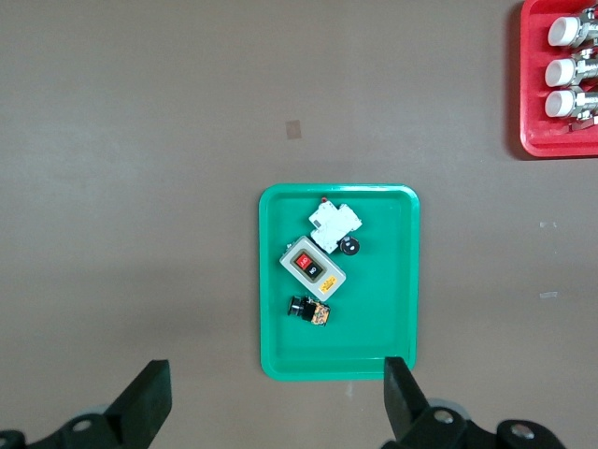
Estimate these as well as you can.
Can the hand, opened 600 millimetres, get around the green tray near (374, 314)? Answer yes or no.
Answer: Yes
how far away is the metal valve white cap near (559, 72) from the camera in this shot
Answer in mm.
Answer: The distance from the camera to the metal valve white cap near (559, 72) is 581 millimetres.
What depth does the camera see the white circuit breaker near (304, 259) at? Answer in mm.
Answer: The depth at the white circuit breaker near (304, 259) is 567 millimetres.
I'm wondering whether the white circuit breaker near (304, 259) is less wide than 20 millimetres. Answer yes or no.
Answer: No
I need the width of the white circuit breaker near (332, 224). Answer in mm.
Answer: To fit around the white circuit breaker near (332, 224), the fingers should spread 77 millimetres.
